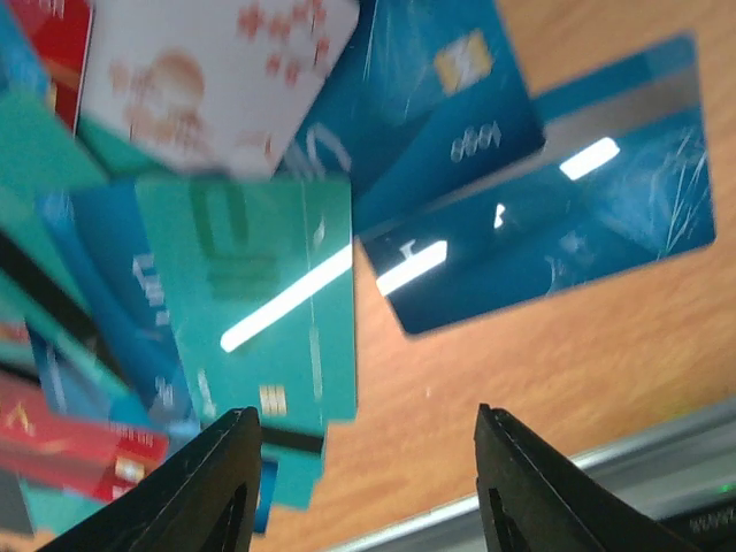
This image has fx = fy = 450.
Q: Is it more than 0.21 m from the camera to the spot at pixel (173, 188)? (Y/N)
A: N
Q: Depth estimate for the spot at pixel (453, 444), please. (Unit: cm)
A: roughly 15.7 cm
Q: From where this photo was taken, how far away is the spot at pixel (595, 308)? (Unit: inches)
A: roughly 5.0 in
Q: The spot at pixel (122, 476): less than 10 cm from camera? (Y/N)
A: N
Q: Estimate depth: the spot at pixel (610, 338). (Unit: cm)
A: roughly 13.1 cm
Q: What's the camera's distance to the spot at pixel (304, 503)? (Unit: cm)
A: roughly 17.8 cm
